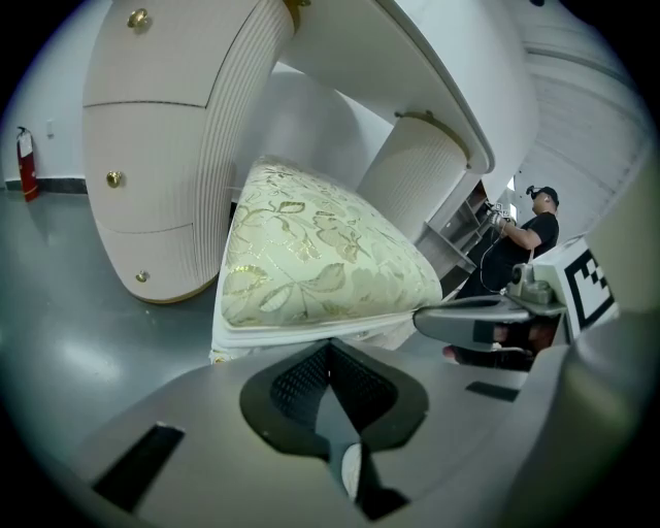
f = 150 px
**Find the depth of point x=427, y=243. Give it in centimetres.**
115.0 centimetres

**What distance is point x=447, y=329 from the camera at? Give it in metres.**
0.104 metres

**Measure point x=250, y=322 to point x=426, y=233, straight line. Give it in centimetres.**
141.2 centimetres

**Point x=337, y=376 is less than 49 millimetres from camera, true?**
no

